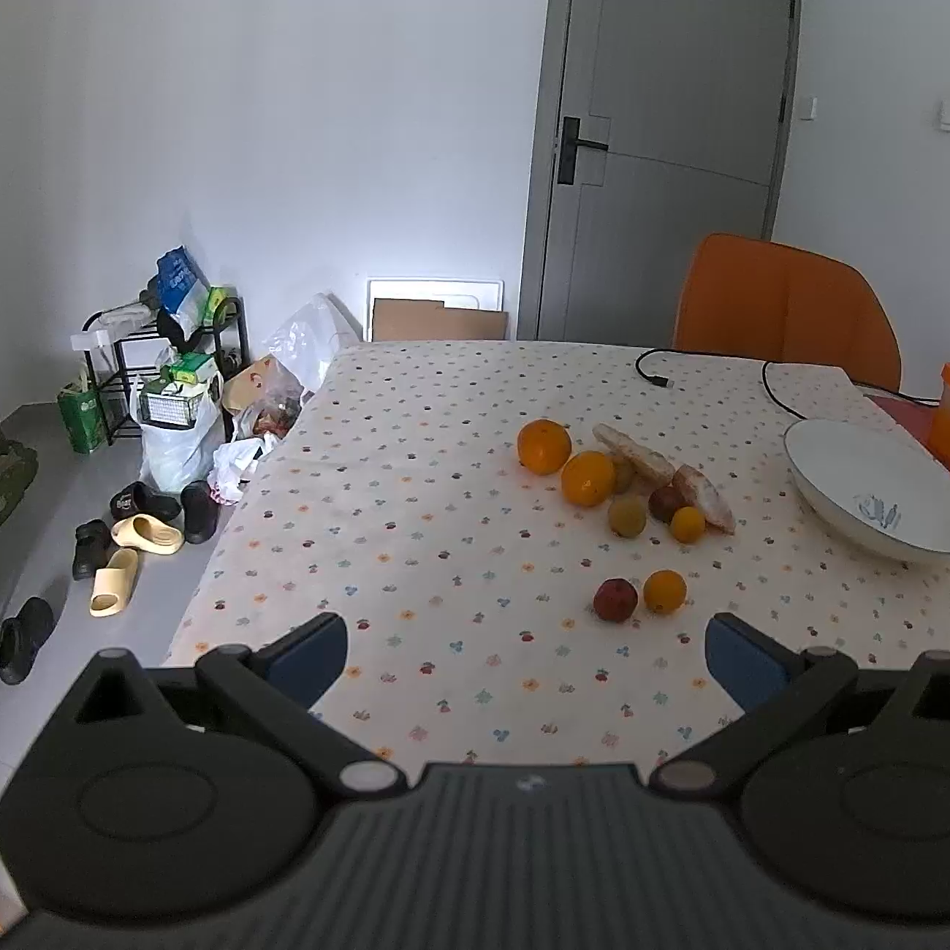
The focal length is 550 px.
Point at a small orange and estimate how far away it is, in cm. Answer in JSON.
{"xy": [544, 443], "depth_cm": 41.1}
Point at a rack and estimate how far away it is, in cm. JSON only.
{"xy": [114, 387], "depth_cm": 166.2}
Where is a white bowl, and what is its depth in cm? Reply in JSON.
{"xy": [877, 489], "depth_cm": 44.7}
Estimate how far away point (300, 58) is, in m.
1.25
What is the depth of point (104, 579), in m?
1.12
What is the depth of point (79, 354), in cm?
146.2
